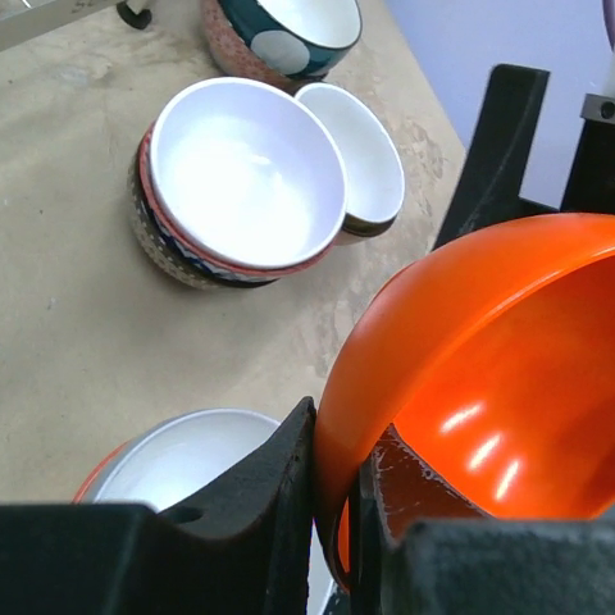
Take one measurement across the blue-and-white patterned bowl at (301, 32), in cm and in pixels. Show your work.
Real size ~ 8.9 cm
Edges: (242, 39), (358, 39)
Size in pixels = 358 - 242 = 116 px
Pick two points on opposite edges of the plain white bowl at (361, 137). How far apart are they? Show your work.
Real size ~ 11.5 cm
Edges: (330, 85), (389, 221)
Size in pixels = sqrt((389 - 330)**2 + (221 - 85)**2) = 148 px
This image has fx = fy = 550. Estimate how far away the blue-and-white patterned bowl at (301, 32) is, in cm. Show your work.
Depth = focal length * real size / size in pixels = 550 * 8.9 / 116 = 42.2 cm
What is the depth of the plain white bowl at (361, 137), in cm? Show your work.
Depth = focal length * real size / size in pixels = 550 * 11.5 / 148 = 42.7 cm
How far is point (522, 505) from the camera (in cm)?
16.7
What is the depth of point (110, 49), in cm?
37.1
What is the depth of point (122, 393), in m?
0.306
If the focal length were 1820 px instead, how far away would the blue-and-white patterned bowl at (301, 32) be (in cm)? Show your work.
Depth = focal length * real size / size in pixels = 1820 * 8.9 / 116 = 139.6 cm
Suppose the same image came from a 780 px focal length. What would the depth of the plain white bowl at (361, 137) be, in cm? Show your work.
Depth = focal length * real size / size in pixels = 780 * 11.5 / 148 = 60.6 cm
